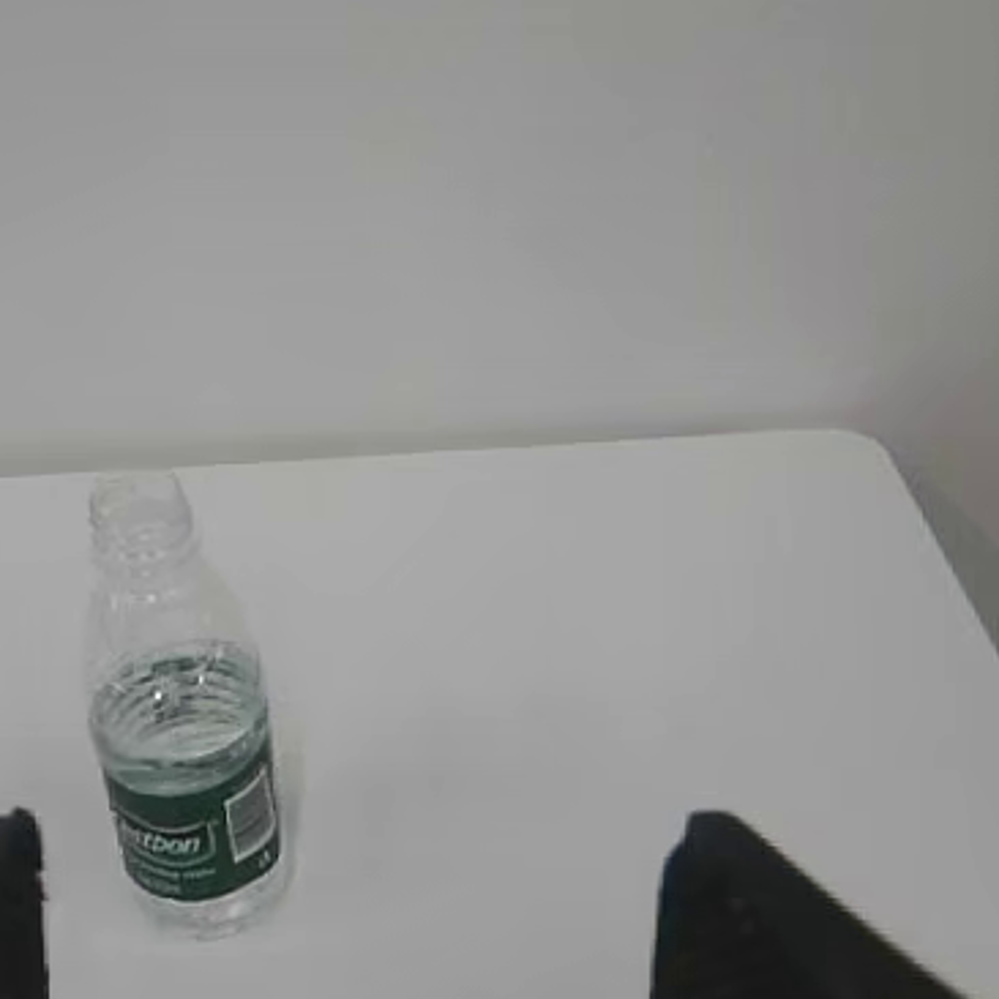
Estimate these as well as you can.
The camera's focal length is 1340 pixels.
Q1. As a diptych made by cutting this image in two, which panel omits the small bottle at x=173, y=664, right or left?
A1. right

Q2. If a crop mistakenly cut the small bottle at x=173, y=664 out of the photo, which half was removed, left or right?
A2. left

